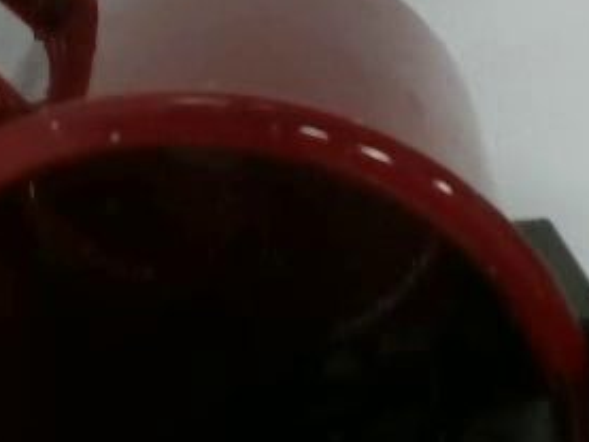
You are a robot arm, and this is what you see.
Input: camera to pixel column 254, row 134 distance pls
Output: 5.3 inches
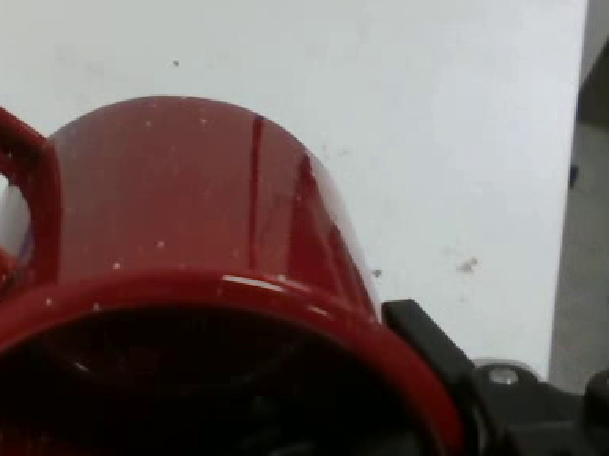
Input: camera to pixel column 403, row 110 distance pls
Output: 20.8 inches
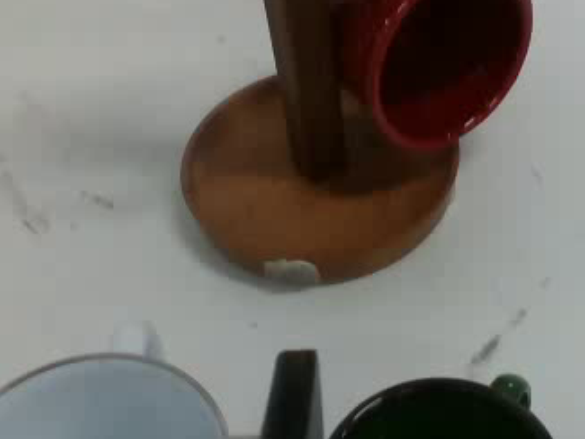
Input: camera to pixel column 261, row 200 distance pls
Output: 21.8 inches
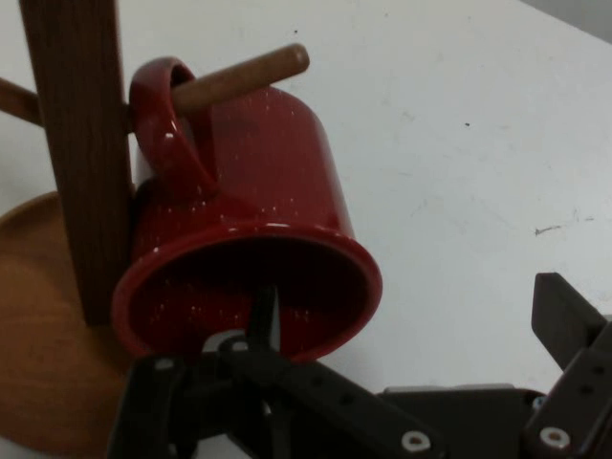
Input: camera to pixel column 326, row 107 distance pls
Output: 15.7 inches
